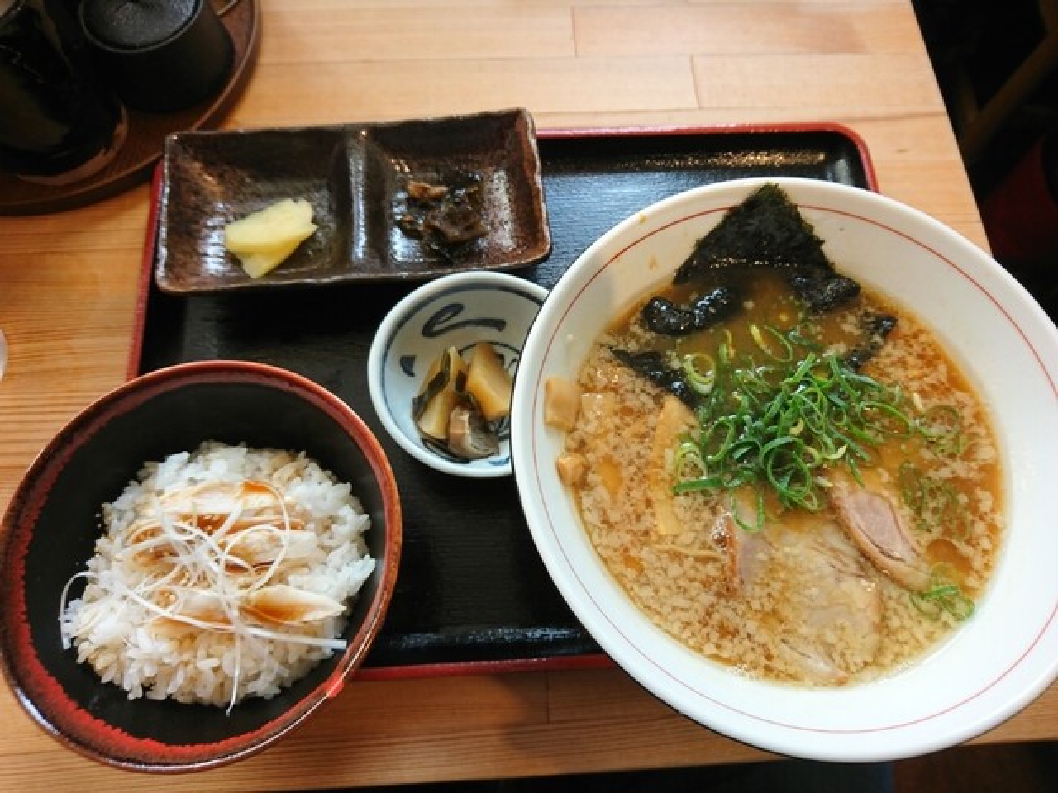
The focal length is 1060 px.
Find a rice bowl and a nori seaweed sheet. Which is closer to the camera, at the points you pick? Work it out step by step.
Rice bowl: pixel (222, 626), depth ≈ 38.6 cm
Nori seaweed sheet: pixel (759, 238), depth ≈ 43.1 cm
Compare the depths: 38.6 < 43.1
Closer to the camera: rice bowl
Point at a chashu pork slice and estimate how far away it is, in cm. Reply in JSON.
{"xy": [809, 597], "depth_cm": 39.5}
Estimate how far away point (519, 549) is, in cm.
43.9
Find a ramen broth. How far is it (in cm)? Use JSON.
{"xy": [774, 542], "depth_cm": 40.5}
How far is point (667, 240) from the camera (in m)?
0.423
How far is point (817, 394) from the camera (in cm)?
41.8
